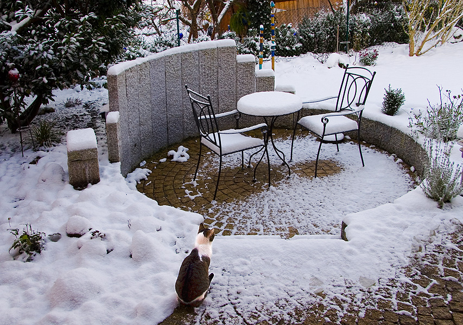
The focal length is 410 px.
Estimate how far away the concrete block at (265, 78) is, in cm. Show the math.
Endpoints: (264, 68), (264, 91)
Real span: about 33.6 cm
Span in pixels = 91 - 68 = 23 px
Depth = focal length * real span / span in pixels = 410 * 33.6 / 23 = 599.0 cm
